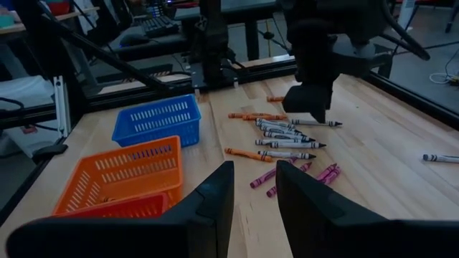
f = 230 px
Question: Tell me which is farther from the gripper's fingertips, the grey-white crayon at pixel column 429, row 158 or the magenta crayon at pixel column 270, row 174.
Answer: The grey-white crayon

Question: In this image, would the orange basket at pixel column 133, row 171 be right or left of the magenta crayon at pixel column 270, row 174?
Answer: Left

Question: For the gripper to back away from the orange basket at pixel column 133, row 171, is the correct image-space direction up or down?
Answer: Up

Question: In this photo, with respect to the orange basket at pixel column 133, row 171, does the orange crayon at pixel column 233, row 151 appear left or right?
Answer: Right

